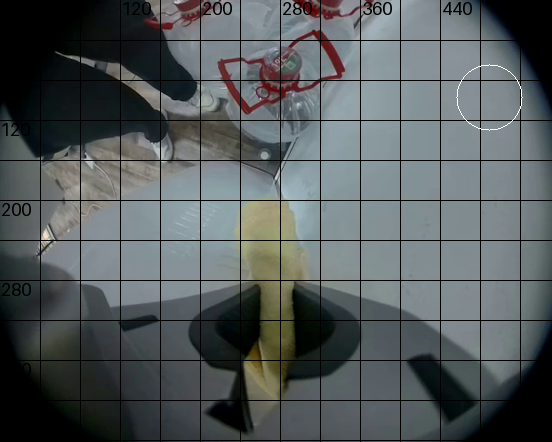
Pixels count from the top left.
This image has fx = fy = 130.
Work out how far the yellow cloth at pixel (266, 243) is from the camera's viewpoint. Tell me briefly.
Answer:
From the lens, the yellow cloth at pixel (266, 243) is about 10.5cm away.
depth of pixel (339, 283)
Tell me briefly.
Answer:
Seen from the camera, pixel (339, 283) lies at a depth of 11.5cm.
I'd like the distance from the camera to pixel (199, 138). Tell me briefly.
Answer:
The camera sees pixel (199, 138) at a depth of 55.5cm.
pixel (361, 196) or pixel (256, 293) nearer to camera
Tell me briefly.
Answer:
Between pixel (361, 196) and pixel (256, 293), the lens is nearest to pixel (256, 293).
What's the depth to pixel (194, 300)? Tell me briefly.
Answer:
Pixel (194, 300) appears at a camera distance of 6.2cm.
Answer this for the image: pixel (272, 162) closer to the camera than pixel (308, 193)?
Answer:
No
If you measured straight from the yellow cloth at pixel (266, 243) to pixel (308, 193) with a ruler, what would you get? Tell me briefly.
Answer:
The distance separating the yellow cloth at pixel (266, 243) and pixel (308, 193) is roughly 18.2cm.
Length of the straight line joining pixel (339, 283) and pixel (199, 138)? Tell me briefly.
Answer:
The estimated distance from pixel (199, 138) to pixel (339, 283) is 81.2cm.
